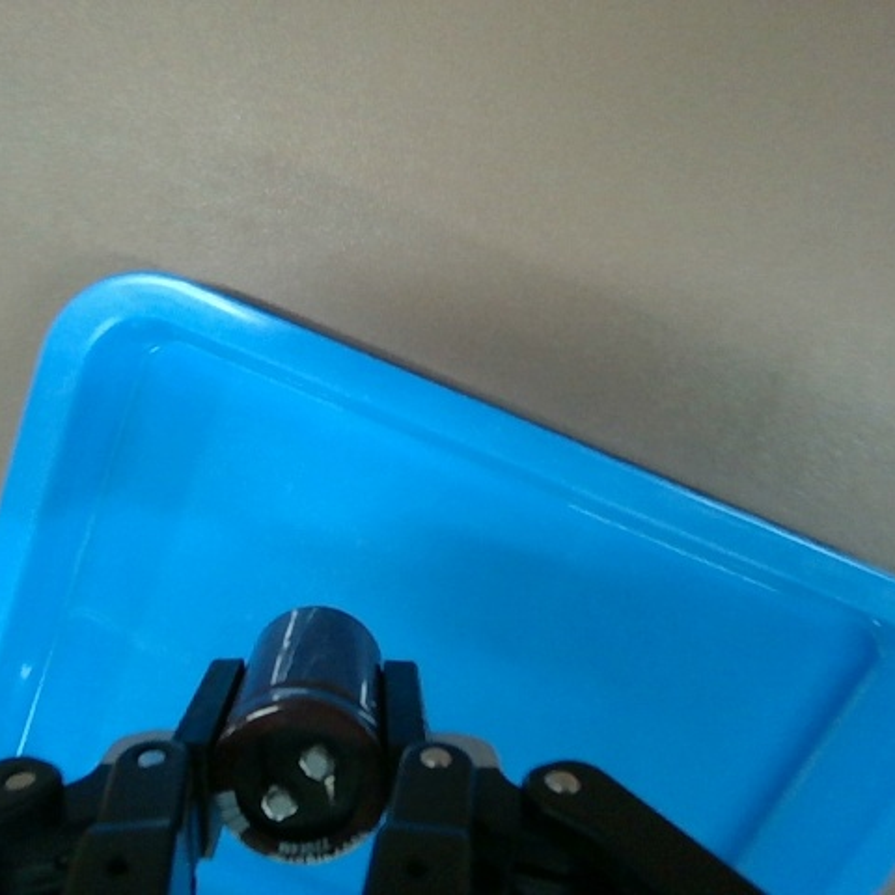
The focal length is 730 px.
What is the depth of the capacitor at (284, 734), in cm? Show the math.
Actual span ≈ 3.1 cm
Edge pixels: (219, 734), (386, 734)
Span in pixels = 386 - 219 = 167 px
Depth = focal length × actual span / span in pixels = 730 × 3.1 / 167 = 13.6 cm
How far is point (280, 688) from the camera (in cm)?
13.6
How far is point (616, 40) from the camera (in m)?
0.220
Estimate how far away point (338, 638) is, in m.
0.158
